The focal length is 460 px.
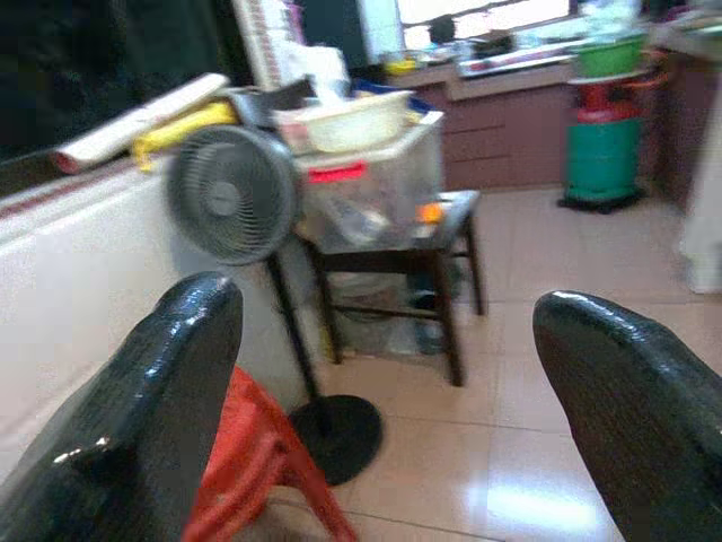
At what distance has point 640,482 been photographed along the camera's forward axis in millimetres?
69

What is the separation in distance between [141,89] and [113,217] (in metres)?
0.303

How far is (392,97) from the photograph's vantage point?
96.6cm

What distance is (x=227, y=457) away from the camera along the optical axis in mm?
564

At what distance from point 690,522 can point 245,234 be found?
2.595ft

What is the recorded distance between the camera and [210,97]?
40.19 inches

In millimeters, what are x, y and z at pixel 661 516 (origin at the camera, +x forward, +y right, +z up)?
(65, 42, -35)

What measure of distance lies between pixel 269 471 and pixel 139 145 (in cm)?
62.5

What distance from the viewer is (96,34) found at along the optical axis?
84.8 centimetres

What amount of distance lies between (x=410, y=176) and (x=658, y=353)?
3.378 feet

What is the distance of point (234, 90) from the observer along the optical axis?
1059 mm

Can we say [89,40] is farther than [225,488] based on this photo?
Yes

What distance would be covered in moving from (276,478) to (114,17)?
885 mm

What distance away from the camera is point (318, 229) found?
1108mm

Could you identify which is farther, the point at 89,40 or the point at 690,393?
the point at 89,40

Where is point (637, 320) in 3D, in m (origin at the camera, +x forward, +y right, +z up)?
(0.077, 0.046, -0.008)

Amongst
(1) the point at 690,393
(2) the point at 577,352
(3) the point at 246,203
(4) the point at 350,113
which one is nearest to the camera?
(1) the point at 690,393

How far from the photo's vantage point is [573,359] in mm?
87

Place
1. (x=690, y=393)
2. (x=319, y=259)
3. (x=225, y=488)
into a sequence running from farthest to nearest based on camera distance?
1. (x=319, y=259)
2. (x=225, y=488)
3. (x=690, y=393)

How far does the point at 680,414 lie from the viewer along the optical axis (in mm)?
61

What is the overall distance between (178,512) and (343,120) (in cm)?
95.8

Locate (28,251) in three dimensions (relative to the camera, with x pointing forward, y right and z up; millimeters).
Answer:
(668, -491, 28)

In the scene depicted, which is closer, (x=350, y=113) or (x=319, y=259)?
(x=350, y=113)
